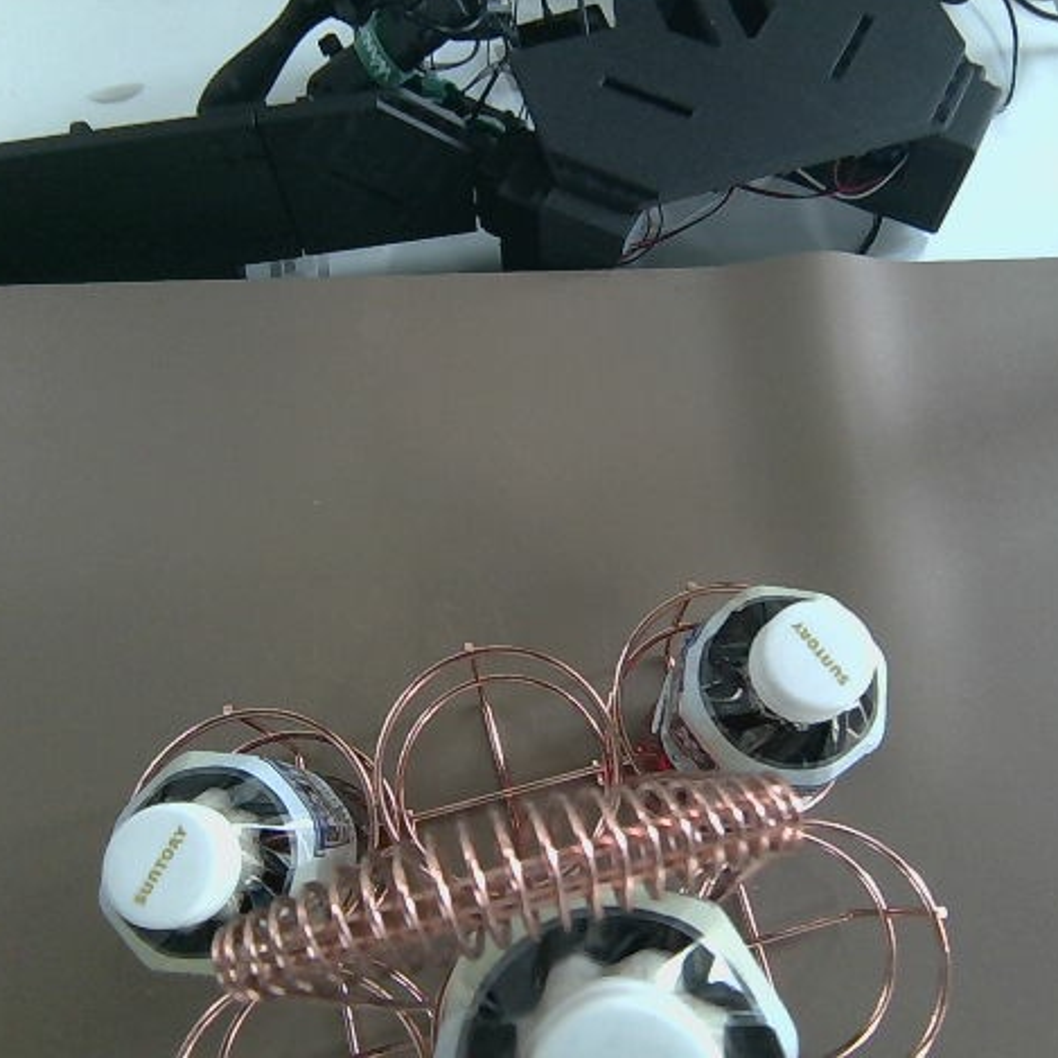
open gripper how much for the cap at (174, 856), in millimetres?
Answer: Approx. 32mm
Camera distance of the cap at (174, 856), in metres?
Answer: Approx. 0.244m
